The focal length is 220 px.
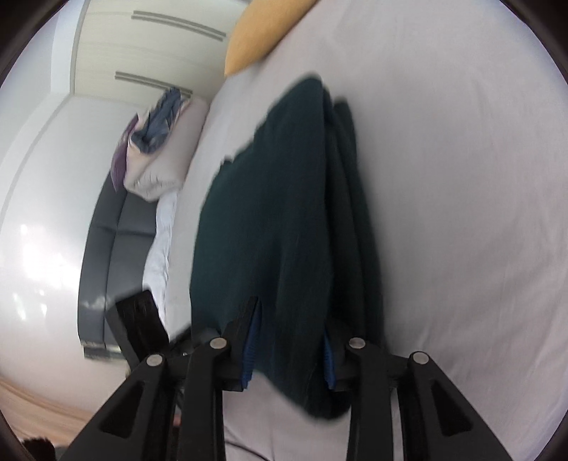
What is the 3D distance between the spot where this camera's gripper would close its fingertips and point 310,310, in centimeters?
3.6

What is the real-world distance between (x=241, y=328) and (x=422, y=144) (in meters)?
0.136

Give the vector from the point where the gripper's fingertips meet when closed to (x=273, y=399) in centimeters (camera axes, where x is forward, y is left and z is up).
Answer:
(3.2, 1.4, -10.0)

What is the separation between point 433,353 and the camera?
0.077 metres

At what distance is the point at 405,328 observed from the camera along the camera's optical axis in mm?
93

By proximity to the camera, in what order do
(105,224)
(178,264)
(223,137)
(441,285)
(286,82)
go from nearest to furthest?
(441,285)
(286,82)
(223,137)
(178,264)
(105,224)

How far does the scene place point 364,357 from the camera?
0.214ft

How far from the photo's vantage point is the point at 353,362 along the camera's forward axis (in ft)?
0.221

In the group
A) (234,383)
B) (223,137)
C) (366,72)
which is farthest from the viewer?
(223,137)

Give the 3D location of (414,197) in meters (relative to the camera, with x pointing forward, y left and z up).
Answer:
(0.102, -0.069, 0.027)

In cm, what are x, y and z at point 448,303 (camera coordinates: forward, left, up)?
(7.8, -7.4, -2.6)

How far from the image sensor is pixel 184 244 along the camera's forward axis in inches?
26.93

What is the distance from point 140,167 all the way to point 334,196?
1341 mm

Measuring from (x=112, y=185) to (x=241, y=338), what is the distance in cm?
193.3

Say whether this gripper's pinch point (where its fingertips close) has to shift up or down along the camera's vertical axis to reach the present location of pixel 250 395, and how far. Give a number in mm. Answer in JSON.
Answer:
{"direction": "down", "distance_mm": 121}

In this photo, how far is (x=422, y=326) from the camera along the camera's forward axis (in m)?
0.087

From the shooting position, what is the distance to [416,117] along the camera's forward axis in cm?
10.2

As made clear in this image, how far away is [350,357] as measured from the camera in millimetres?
70

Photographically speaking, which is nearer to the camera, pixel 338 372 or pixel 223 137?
pixel 338 372

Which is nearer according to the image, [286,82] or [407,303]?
[407,303]

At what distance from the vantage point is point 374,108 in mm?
131

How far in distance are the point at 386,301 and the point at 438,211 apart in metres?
0.055

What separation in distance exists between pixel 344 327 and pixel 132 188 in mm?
1694

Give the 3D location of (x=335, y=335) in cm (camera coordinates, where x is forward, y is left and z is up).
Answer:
(8.2, -1.9, -3.6)

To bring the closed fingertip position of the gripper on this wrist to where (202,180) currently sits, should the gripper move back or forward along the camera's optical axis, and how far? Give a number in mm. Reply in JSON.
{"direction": "forward", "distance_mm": 507}

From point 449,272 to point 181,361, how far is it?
120 mm

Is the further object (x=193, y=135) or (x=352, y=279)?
(x=193, y=135)
